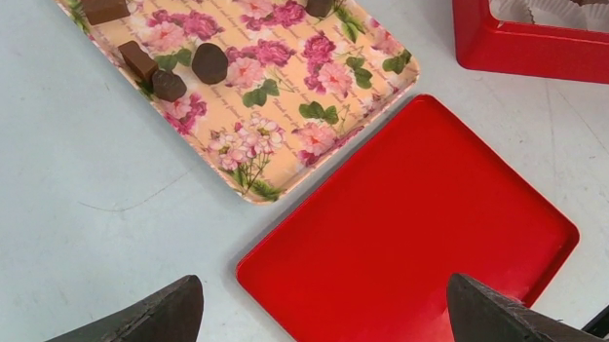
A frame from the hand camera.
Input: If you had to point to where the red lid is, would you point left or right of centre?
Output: Right
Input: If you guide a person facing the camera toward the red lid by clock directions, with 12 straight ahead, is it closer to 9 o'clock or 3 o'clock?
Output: 9 o'clock
